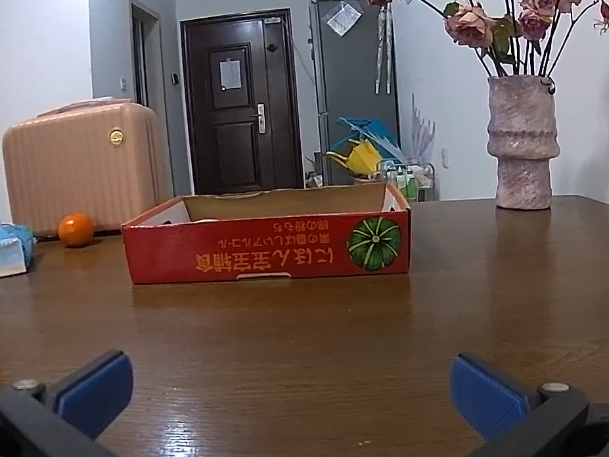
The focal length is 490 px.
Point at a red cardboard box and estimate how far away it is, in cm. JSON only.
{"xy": [265, 250], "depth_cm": 53.1}
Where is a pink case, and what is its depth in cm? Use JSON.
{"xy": [81, 168], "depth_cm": 83.2}
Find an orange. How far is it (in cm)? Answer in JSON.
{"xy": [75, 229], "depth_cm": 77.9}
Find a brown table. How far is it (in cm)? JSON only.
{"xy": [324, 344], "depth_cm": 37.8}
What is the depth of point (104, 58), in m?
3.08
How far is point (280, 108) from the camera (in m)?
5.06
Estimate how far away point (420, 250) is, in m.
0.62
